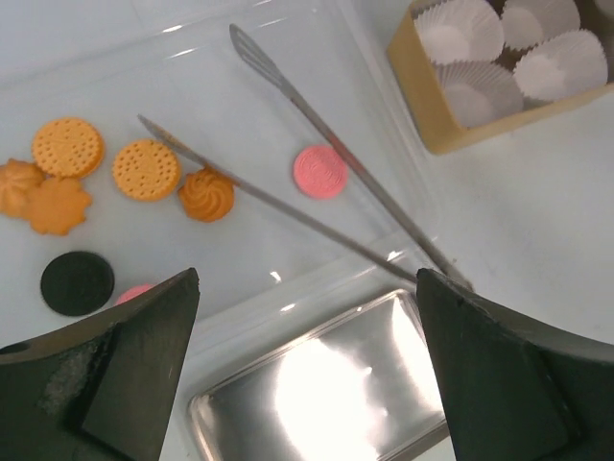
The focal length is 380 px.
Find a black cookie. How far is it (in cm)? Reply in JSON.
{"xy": [78, 280], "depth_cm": 26.1}
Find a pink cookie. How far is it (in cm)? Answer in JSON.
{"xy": [320, 172], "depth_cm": 30.8}
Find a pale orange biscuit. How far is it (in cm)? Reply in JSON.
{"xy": [146, 167], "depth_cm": 28.0}
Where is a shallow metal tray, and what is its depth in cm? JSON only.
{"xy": [348, 391], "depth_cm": 29.2}
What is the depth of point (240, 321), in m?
0.287
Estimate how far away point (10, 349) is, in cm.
7.6
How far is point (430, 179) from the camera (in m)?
0.327
